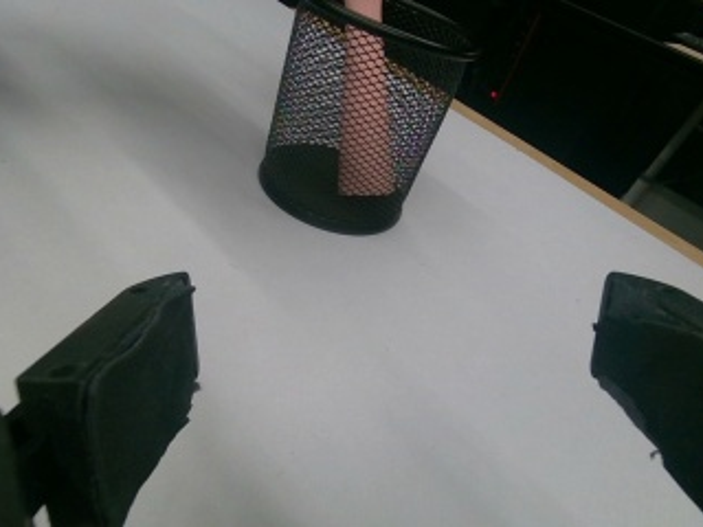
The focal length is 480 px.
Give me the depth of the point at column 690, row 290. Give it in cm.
Looks like 32.0 centimetres.
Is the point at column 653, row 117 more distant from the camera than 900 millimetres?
yes
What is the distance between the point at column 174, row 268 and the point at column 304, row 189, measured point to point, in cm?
Just about 7.5 centimetres.
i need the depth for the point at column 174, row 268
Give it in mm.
Somewhere near 190 millimetres.
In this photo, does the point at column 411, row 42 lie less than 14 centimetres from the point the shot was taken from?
no
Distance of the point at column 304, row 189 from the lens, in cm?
Around 23.4 centimetres.
